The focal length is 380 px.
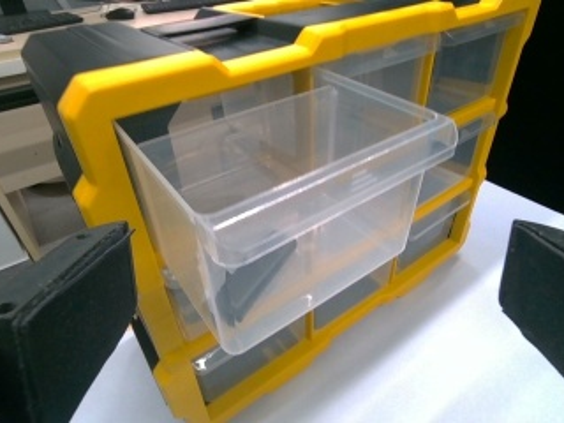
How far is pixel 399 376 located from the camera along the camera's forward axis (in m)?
0.378

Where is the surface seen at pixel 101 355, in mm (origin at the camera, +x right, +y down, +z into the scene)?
(-37, 29, 77)

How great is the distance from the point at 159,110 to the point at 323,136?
0.307ft

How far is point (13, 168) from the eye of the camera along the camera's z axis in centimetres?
121.4

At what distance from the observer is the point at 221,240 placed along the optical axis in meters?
0.110

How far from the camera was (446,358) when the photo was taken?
39.2 cm

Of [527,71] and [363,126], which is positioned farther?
[527,71]

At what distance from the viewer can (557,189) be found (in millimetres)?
1000

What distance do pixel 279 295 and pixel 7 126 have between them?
133.3cm

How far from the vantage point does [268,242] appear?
11.9 cm

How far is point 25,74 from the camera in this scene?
1.091 metres

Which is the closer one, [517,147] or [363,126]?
[363,126]

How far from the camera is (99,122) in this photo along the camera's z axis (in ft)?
0.524

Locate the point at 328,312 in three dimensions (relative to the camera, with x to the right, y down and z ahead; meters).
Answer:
(0.047, 0.103, 0.390)

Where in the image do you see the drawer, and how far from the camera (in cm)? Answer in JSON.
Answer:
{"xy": [300, 196], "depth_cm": 12.4}

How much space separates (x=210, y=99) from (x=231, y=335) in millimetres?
115

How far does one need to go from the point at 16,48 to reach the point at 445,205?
122.6 centimetres
